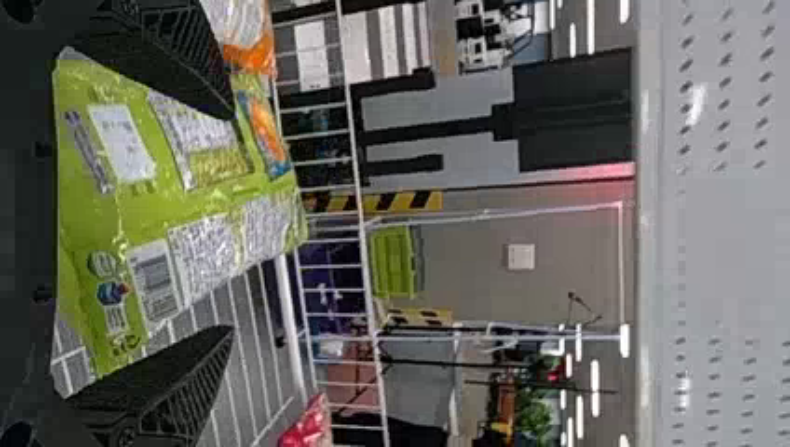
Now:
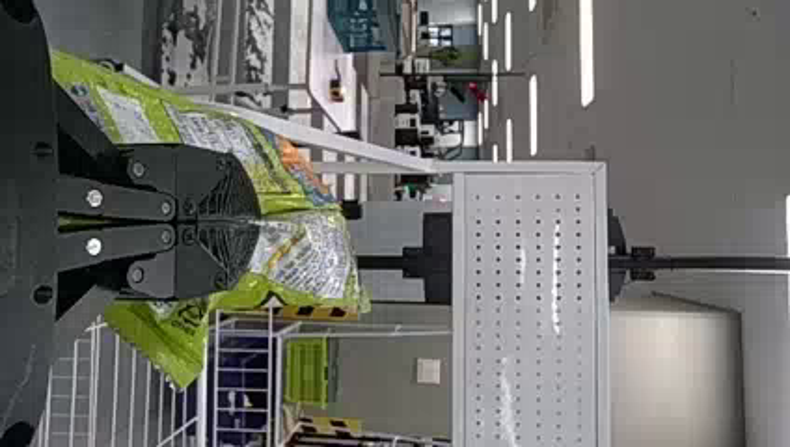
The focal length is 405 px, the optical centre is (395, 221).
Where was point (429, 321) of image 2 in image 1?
[520, 203]
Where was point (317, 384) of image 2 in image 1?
[404, 275]
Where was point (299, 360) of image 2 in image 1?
[384, 251]
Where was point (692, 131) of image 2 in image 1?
out of view
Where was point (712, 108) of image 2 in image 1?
out of view
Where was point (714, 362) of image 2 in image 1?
out of view
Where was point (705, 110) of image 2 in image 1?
out of view
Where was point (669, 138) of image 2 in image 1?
out of view
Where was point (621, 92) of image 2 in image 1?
out of view
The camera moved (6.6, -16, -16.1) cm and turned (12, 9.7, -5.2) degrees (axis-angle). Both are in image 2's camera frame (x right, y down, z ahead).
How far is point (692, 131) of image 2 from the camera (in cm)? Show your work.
Match in image 1: out of view, so can't triangulate
Depth by eye ≈ 244.5 cm
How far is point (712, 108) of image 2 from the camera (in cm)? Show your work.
Match in image 1: out of view, so can't triangulate
Depth by eye ≈ 229.1 cm
